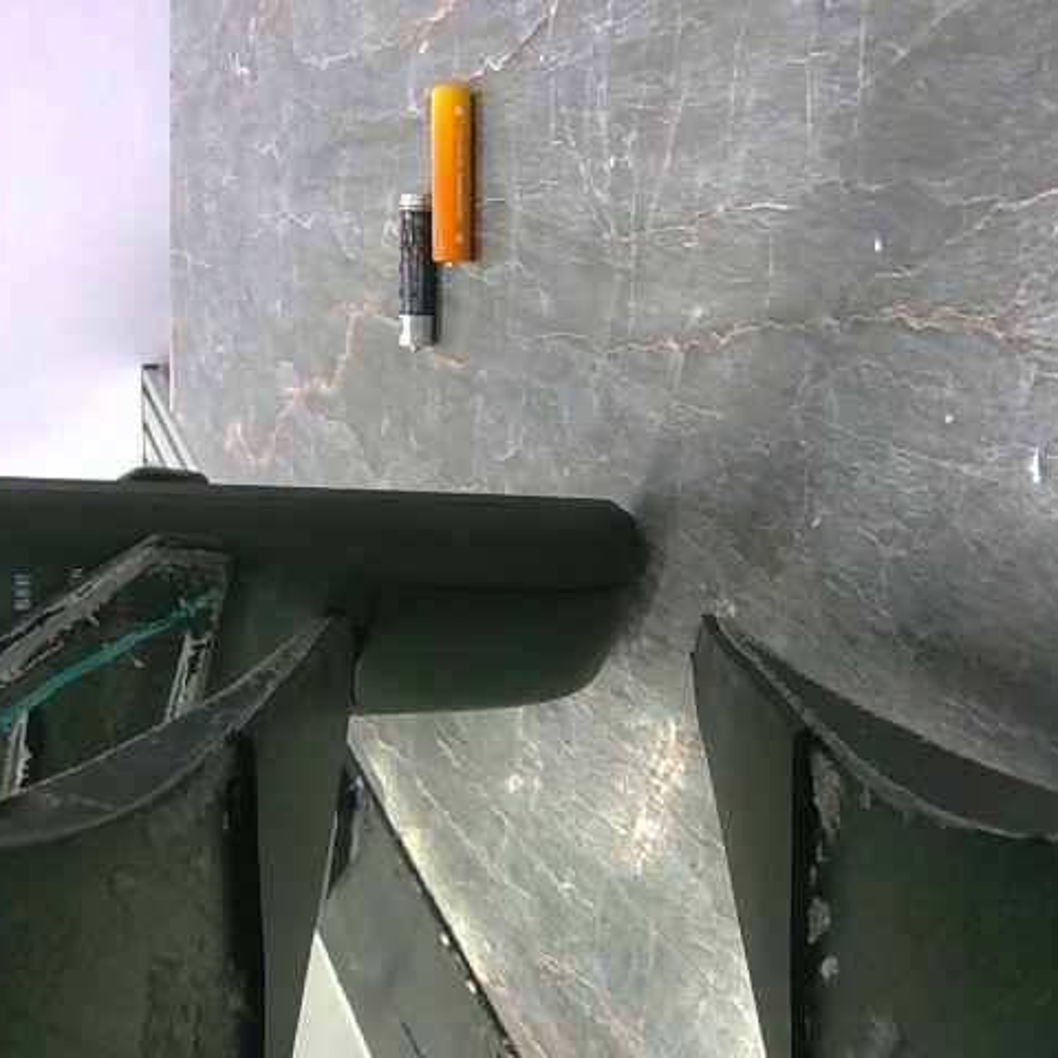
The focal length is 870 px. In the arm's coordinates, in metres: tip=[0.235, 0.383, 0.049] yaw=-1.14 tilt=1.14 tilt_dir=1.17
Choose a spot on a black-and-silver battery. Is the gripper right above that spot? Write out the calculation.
Black-and-silver battery: at (415, 265)
Spot straight below the gripper: (699, 601)
Gap right in the image: about -0.104 m
Gap up in the image: about 0.078 m
Image right, in the arm's axes = (cos(yaw), sin(yaw)) = (cos(-1.14), sin(-1.14)) = (0.418, -0.909)
Image up, in the arm's axes = (-sin(yaw), cos(yaw)) = (0.909, 0.418)
Move = gap right * image right + gap up * image up = -0.104 * (0.418, -0.909) + 0.078 * (0.909, 0.418) = (0.027, 0.127) m
New position = tip + move = (0.235, 0.383) + (0.027, 0.127) = (0.262, 0.510) m
Distance to move = sqrt(0.027^2 + 0.127^2) = 0.130 m
Lined up (within 0.02 m)? 0.130 >= 0.02, so no
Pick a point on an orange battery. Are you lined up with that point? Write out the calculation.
Orange battery: at (455, 241)
Spot straight below the gripper: (699, 601)
Gap right in the image: about -0.081 m
Gap up in the image: about 0.081 m
Image right, in the arm's axes = (cos(yaw), sin(yaw)) = (cos(-1.14), sin(-1.14)) = (0.418, -0.909)
Image up, in the arm's axes = (-sin(yaw), cos(yaw)) = (0.909, 0.418)
Move = gap right * image right + gap up * image up = -0.081 * (0.418, -0.909) + 0.081 * (0.909, 0.418) = (0.040, 0.107) m
New position = tip + move = (0.235, 0.383) + (0.040, 0.107) = (0.275, 0.490) m
Distance to move = sqrt(0.040^2 + 0.107^2) = 0.114 m
Lined up (within 0.02 m)? 0.114 >= 0.02, so no
